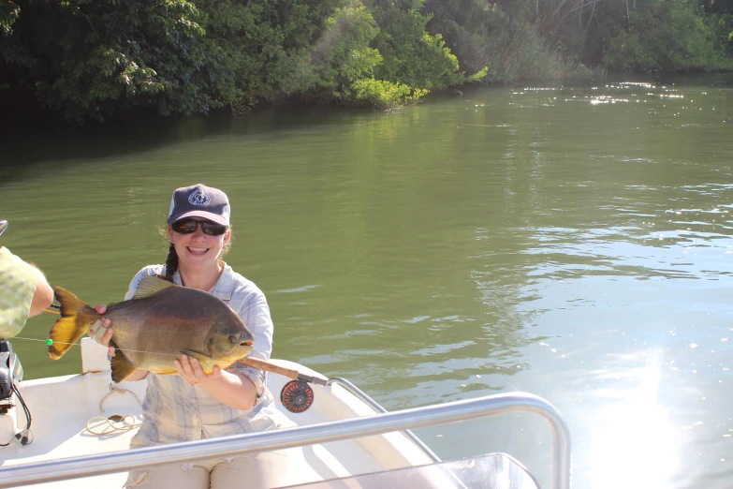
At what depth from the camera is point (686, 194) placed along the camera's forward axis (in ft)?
42.1

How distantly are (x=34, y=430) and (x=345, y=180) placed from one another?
1062 centimetres

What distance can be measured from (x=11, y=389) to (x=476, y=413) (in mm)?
2529

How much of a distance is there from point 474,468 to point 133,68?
17.9 m

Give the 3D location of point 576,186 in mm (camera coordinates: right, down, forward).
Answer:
(3676, -1009, 13367)

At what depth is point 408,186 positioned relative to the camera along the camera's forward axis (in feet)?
44.8

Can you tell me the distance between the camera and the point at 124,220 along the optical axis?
1130cm

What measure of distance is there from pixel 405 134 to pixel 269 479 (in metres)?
17.9

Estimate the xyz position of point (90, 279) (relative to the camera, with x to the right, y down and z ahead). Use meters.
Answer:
(-3.10, 0.39, 8.57)

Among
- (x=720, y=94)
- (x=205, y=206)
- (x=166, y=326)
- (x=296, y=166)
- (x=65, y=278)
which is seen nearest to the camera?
(x=166, y=326)

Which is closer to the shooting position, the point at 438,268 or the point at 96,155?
the point at 438,268

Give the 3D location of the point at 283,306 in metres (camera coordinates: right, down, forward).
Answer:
(-0.85, 0.64, 7.79)

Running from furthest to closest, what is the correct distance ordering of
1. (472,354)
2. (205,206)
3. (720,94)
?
(720,94), (472,354), (205,206)

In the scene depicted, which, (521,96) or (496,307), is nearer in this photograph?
(496,307)

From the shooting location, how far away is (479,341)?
707 centimetres

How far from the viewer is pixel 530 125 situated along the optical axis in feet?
72.5

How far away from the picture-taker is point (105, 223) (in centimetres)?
1112

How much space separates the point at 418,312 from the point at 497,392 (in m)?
1.76

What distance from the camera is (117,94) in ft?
63.1

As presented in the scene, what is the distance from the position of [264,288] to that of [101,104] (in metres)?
16.6

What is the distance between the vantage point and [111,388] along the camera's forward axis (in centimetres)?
442

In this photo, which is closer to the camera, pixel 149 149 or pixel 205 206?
pixel 205 206

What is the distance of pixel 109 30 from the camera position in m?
18.8
